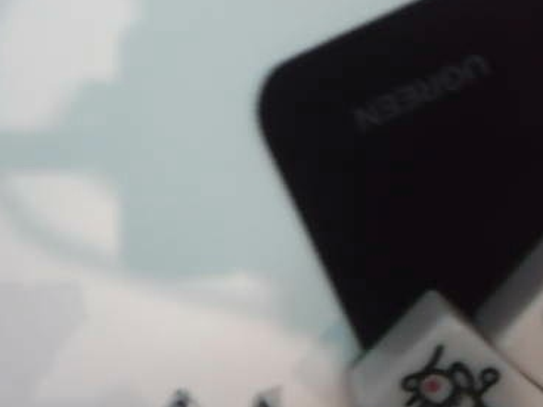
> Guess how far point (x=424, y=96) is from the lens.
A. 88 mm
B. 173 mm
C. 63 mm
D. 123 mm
B
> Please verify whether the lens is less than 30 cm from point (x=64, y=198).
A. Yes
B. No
A
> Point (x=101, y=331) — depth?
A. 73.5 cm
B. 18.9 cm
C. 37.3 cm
B
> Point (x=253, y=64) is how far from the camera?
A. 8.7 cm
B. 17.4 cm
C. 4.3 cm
B
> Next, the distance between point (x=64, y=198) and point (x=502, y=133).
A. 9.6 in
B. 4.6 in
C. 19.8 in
B
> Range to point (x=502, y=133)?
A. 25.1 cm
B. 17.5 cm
B
